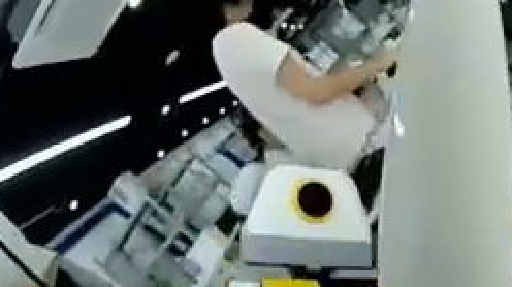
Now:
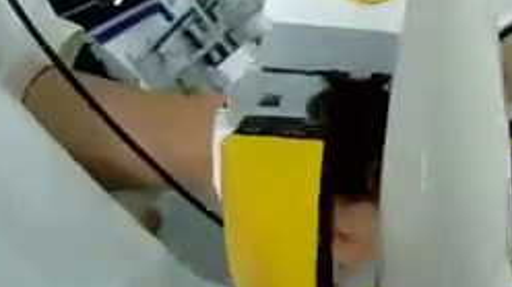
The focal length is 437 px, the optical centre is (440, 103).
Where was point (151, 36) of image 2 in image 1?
[113, 236]
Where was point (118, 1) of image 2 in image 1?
[73, 205]
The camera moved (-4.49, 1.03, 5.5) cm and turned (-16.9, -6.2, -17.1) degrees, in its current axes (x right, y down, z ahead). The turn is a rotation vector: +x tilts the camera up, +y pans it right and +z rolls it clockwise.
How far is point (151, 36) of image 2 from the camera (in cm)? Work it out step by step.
In image 1: (113, 236)
Lens distortion: too large to triangulate
Estimated depth ≈ 414.8 cm
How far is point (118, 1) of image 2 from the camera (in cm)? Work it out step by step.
In image 1: (73, 205)
Lens distortion: too large to triangulate
Estimated depth ≈ 381.7 cm
